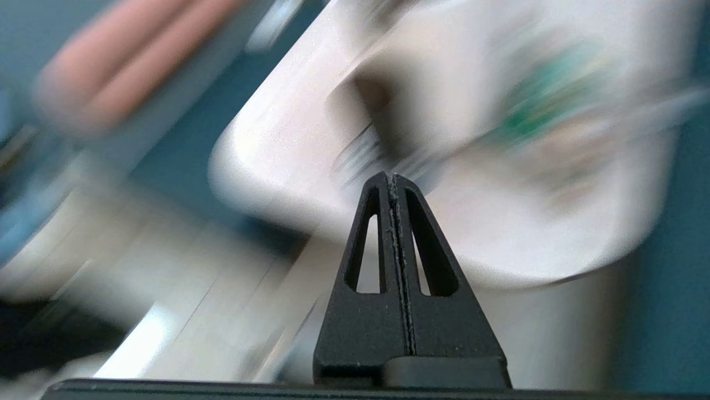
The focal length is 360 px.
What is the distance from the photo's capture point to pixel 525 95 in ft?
1.449

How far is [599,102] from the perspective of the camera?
1.324 feet

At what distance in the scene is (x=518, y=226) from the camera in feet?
1.406

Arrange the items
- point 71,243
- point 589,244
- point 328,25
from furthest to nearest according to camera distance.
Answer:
point 71,243
point 328,25
point 589,244

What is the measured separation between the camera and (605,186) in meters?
0.423

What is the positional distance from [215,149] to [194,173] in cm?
9.8

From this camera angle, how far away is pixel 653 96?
42.4 centimetres

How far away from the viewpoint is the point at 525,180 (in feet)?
1.504

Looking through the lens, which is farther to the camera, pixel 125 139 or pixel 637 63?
pixel 125 139

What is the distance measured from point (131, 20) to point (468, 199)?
3.553 feet

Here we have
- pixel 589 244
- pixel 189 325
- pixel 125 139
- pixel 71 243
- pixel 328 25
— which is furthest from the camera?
pixel 71 243

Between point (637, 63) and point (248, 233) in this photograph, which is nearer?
point (637, 63)

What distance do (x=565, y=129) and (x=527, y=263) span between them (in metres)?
0.165

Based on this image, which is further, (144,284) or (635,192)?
(144,284)

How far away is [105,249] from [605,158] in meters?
1.899

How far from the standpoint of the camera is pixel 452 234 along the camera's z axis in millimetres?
445

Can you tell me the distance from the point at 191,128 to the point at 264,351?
80.3 centimetres

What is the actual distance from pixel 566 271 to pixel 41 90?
131.0 cm

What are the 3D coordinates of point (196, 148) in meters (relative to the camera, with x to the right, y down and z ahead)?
(-0.511, -0.171, 1.129)

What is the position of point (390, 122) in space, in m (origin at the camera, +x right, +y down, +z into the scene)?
(0.041, -0.096, 0.430)

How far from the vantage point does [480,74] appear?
43.6 centimetres

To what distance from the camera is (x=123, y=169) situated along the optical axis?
111.1cm

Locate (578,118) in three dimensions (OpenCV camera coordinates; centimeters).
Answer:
(25.9, -9.7, 40.9)
